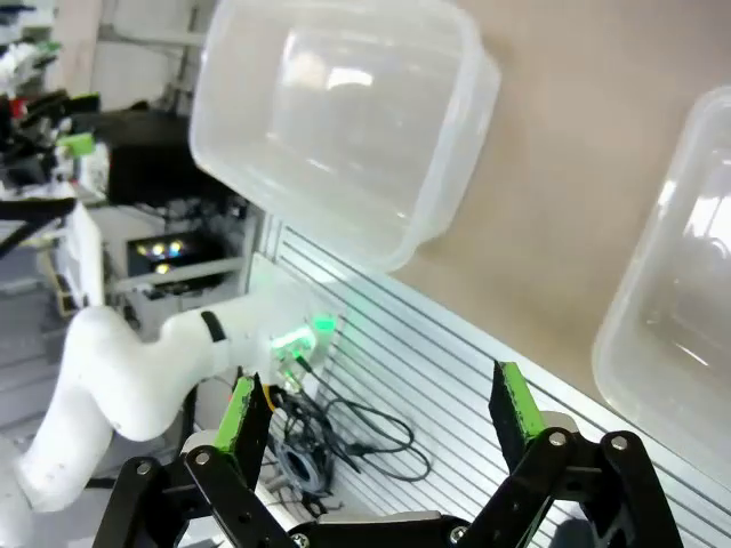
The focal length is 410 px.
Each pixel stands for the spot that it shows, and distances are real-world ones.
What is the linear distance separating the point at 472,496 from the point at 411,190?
19.42 inches

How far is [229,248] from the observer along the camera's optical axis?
7.195 feet

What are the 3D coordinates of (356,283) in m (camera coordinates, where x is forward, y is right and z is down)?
(0.661, -0.015, 0.003)

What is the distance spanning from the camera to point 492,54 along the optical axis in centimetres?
31.2

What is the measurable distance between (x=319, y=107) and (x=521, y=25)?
24.6 cm

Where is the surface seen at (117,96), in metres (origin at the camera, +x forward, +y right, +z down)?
(2.087, -1.559, -1.162)

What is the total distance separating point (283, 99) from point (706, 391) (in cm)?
54.8

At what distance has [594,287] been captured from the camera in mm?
301

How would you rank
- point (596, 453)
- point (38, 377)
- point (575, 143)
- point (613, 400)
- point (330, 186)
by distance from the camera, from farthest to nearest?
point (38, 377)
point (330, 186)
point (575, 143)
point (613, 400)
point (596, 453)

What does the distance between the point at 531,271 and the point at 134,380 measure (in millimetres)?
492

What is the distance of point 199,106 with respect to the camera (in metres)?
0.437

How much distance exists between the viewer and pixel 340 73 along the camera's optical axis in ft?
1.371

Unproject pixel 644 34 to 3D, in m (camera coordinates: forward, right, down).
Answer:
(0.225, 0.214, -0.190)

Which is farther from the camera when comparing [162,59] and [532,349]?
[162,59]

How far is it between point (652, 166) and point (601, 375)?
0.540ft

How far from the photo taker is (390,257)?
308 millimetres

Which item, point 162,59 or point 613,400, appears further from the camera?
point 162,59

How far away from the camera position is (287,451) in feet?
2.626

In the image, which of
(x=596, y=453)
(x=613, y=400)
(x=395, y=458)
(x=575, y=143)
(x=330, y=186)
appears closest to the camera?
(x=596, y=453)

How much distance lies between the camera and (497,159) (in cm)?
33.3

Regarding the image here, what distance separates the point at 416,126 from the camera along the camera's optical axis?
37.6cm

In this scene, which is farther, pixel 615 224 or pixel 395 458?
pixel 395 458

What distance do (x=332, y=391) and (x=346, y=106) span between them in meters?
0.503
